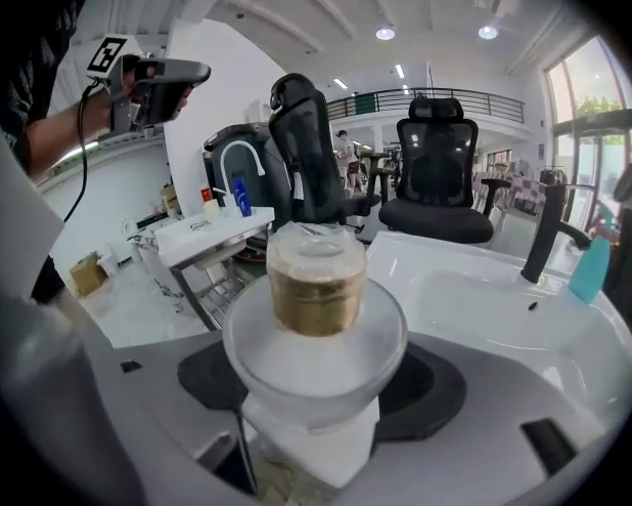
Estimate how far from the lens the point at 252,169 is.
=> 36.1 in.
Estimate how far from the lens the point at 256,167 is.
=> 36.3 in.
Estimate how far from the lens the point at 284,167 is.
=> 44.2 in.
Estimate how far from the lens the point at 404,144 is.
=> 31.7 in.
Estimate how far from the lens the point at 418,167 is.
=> 31.7 in.
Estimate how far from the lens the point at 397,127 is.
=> 31.6 in.
